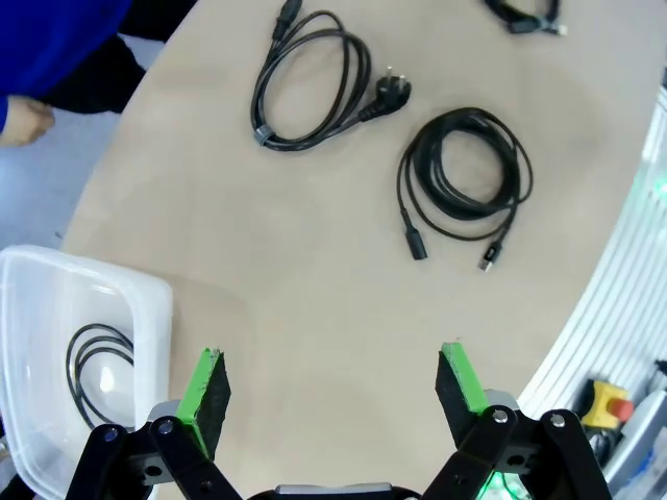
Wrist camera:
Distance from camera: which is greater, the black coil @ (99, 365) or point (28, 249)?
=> black coil @ (99, 365)
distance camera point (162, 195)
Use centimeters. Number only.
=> 39.6
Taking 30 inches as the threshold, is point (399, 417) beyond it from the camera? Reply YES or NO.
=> NO.
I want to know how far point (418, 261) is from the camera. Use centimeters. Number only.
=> 40.1
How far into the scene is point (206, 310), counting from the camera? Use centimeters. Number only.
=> 40.7
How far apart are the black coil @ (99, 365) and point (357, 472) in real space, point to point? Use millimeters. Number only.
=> 357
